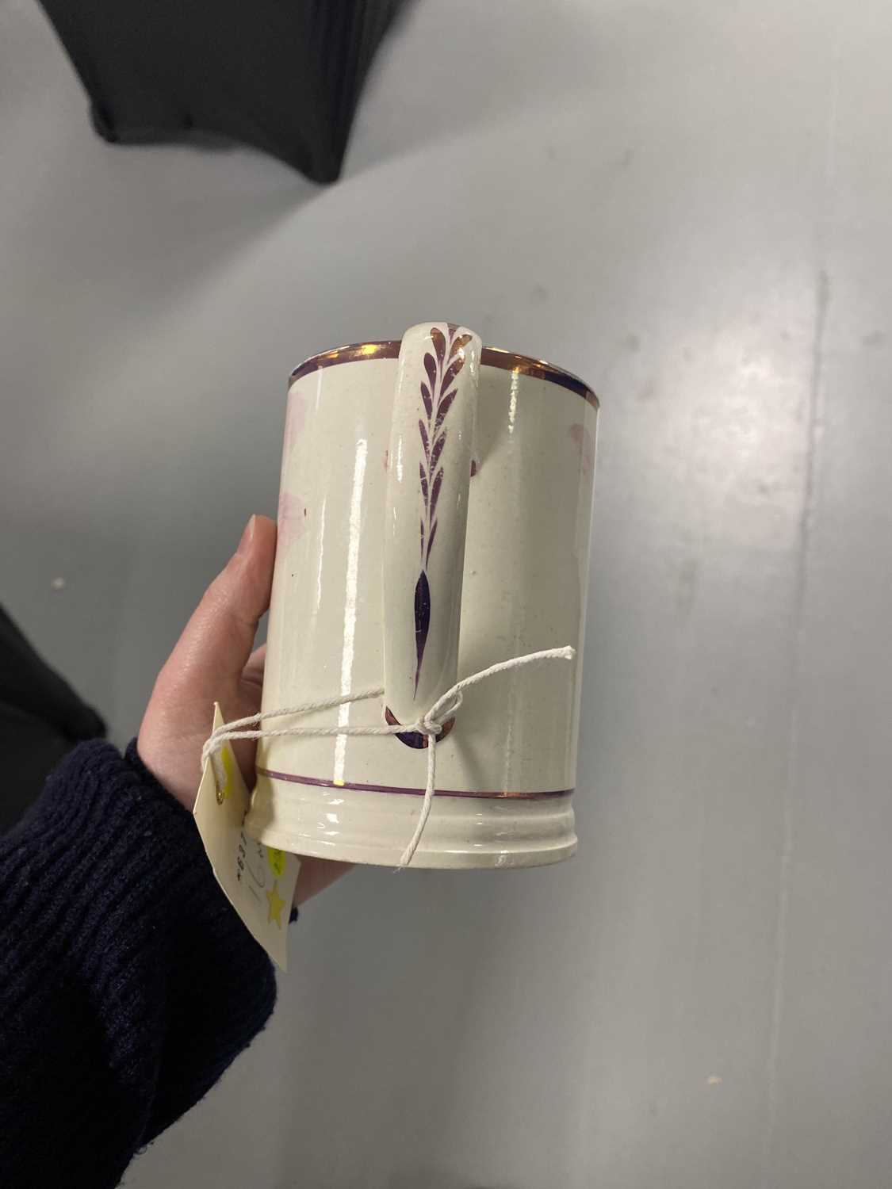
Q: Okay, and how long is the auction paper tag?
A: Probably 6.8cm.
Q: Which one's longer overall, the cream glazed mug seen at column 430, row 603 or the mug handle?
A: That would be the cream glazed mug.
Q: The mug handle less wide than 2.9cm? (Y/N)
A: Y
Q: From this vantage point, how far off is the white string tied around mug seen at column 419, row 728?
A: It's 25.4cm away.
